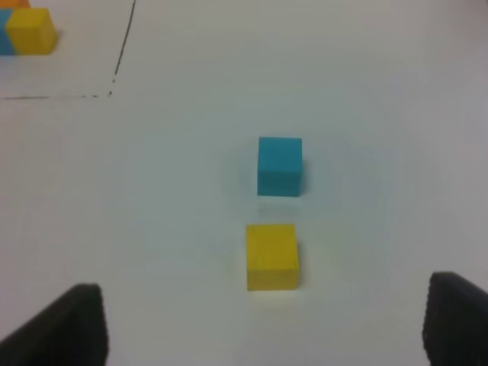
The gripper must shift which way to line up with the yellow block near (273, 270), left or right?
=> right
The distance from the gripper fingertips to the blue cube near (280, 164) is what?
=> about 11.7 inches
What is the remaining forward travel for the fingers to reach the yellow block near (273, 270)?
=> about 8.0 inches
